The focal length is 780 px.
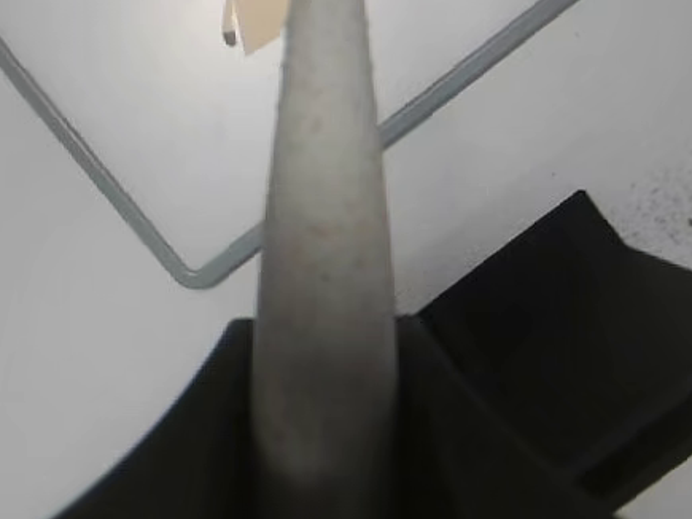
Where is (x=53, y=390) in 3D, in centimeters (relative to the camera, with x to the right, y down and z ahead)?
(-12.9, 5.7, 34.7)

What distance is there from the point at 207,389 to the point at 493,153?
0.827 ft

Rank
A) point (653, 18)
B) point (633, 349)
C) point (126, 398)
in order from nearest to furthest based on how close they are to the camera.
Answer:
1. point (633, 349)
2. point (653, 18)
3. point (126, 398)

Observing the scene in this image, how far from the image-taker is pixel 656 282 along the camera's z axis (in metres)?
0.278

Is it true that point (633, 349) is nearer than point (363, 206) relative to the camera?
No

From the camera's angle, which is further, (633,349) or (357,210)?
(633,349)

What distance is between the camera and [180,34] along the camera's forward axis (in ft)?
1.024

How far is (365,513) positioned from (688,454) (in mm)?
160

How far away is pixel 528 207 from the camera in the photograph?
0.330 meters

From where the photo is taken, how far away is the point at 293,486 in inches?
3.51

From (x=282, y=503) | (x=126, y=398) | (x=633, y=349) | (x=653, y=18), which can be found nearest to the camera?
(x=282, y=503)

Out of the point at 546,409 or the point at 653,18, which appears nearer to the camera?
the point at 546,409

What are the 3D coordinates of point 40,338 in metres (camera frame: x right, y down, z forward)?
(-0.133, 0.034, 0.342)

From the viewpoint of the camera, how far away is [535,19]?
0.308 m

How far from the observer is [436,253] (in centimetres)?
33.4

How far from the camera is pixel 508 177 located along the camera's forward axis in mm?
327

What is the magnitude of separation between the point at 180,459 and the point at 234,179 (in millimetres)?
250

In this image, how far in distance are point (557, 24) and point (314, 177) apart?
0.246 m

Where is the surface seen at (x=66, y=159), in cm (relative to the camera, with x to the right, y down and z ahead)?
(-11.8, -4.2, 32.7)

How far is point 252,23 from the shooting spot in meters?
0.311

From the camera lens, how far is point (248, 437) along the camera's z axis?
9.1cm

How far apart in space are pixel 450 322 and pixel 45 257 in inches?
6.91
